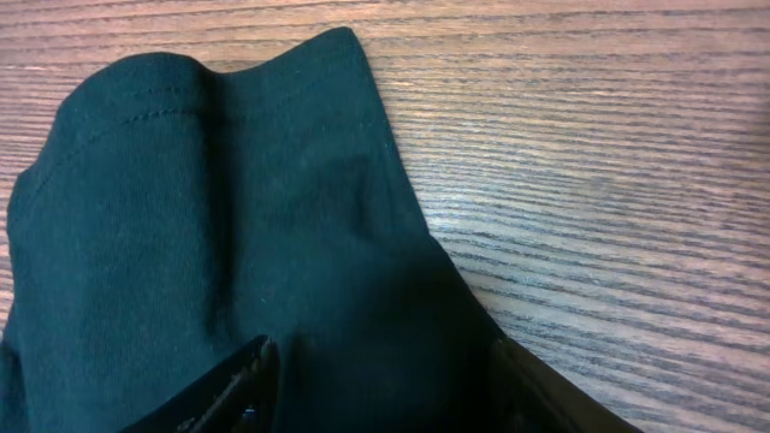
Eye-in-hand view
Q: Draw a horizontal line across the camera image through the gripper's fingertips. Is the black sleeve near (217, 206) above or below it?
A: Above
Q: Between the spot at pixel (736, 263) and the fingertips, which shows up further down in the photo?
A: The fingertips
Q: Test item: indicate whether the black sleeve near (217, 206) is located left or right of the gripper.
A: Left
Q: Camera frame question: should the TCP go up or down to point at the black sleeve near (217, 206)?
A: Up
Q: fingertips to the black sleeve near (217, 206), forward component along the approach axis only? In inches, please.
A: 1.3 inches
